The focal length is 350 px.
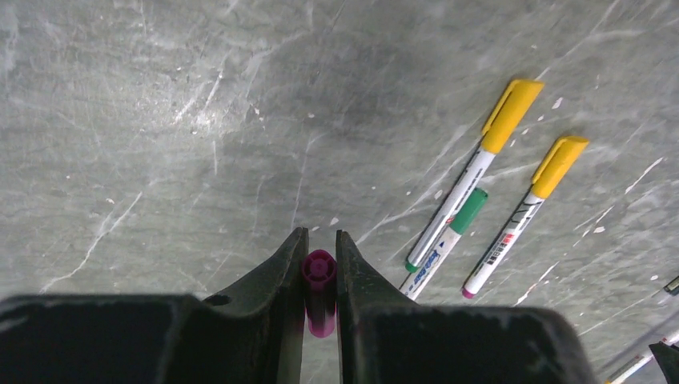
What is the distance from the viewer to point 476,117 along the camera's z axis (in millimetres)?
189

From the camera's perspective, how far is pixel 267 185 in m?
0.196

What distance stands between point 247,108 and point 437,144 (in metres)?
0.105

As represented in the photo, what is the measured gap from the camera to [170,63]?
15.2 centimetres

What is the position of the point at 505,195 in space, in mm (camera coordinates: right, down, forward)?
(110, 1, 226)

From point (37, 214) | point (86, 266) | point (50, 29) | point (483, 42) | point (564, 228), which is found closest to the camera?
point (50, 29)

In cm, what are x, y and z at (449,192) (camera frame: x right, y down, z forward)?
(7.0, -0.1, 21.8)

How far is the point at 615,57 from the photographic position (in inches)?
7.08

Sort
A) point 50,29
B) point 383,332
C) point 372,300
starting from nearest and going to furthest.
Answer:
point 383,332 → point 372,300 → point 50,29

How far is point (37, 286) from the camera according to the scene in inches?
8.55

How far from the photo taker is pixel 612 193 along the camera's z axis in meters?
0.239

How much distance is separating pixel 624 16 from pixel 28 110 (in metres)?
0.286

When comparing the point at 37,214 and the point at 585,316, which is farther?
the point at 585,316

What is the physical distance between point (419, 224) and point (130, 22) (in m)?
0.189

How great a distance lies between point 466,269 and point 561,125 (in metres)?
0.122

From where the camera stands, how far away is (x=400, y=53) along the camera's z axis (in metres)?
0.163

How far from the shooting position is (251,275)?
0.091 metres

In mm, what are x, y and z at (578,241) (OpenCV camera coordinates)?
(185, 36, 265)

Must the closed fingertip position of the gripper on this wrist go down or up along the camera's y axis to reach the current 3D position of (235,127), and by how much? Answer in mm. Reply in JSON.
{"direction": "up", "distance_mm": 51}

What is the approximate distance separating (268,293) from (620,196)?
0.271 m

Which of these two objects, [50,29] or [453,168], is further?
[453,168]

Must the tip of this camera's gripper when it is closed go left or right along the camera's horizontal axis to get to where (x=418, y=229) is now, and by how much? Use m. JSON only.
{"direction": "right", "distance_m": 0.060}

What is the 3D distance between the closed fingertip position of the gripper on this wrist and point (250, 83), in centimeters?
7.9

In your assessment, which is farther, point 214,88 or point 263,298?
point 214,88

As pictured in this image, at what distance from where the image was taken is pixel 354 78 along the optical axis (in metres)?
0.167

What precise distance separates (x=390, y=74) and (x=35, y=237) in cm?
21.7

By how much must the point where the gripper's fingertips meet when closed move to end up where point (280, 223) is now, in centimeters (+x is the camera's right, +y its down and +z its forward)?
(-3.0, 0.1, 6.4)
